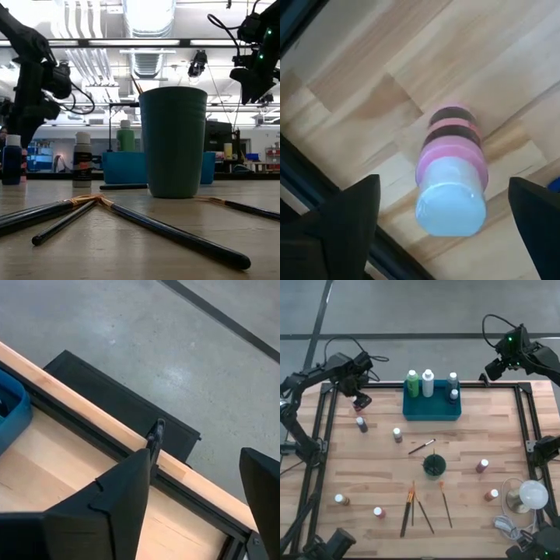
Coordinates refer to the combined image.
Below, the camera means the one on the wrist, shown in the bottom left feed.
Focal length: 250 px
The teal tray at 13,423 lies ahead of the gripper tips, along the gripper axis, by fourteen centimetres.
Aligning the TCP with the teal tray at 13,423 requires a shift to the left.
